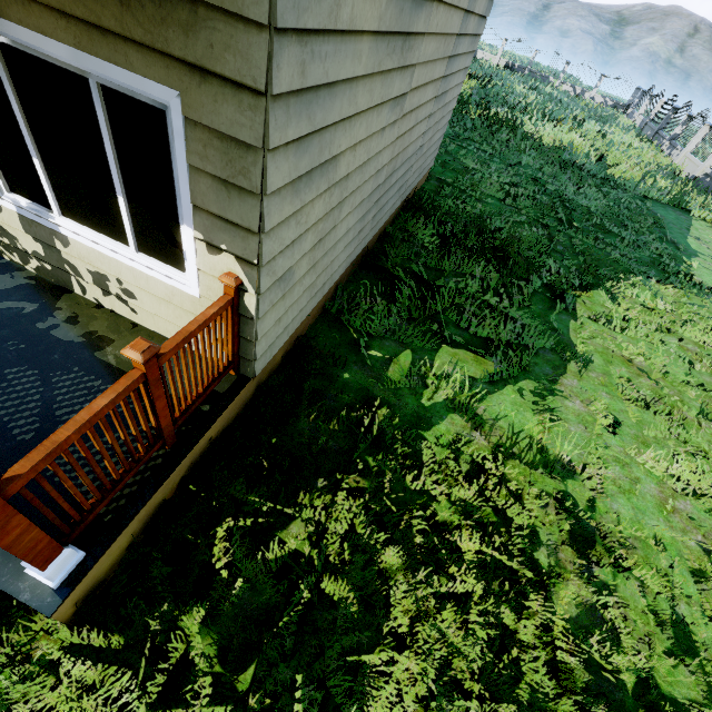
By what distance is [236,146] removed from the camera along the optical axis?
196 cm

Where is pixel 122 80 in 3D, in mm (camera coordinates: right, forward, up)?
(-1273, 1944, 1504)

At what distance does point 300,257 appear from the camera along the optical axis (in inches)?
123

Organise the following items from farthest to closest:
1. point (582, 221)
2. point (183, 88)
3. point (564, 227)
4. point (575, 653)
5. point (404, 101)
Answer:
point (582, 221)
point (564, 227)
point (404, 101)
point (575, 653)
point (183, 88)

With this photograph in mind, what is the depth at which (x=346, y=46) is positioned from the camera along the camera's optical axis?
2236mm

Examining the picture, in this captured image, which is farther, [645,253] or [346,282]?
[645,253]

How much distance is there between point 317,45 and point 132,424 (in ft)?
7.97

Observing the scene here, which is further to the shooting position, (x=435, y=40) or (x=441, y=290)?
(x=441, y=290)

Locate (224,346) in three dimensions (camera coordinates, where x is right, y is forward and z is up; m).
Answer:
(-1.10, 2.96, 0.08)

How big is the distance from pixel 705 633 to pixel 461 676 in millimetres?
2409

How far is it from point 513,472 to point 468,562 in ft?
3.78

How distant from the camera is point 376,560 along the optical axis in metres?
2.75

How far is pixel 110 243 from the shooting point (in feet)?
9.48

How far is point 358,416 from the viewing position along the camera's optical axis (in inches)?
148

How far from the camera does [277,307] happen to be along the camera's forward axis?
3.11 metres

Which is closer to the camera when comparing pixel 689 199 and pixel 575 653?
pixel 575 653

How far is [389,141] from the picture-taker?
13.6ft

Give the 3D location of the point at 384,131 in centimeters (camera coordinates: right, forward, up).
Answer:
(30, 381, 240)

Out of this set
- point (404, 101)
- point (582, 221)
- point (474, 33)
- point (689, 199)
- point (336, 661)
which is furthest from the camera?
point (689, 199)

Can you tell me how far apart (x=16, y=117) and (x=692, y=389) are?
8.65 meters

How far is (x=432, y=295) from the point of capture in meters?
5.69

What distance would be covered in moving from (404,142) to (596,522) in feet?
16.8

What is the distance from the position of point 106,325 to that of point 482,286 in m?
5.50
